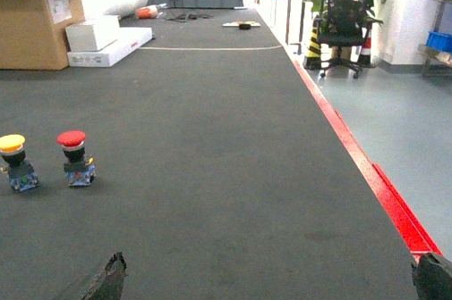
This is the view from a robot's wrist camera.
Q1. What is the distance between the camera and the red edge strip located at column 416, row 237? Tell me briefly.
A1. I'd estimate 45.3 centimetres.

Q2. Relative to where the hand is now, is the red edge strip located at column 416, row 237 left or right? Tell me briefly.
A2. Right, no doubt.

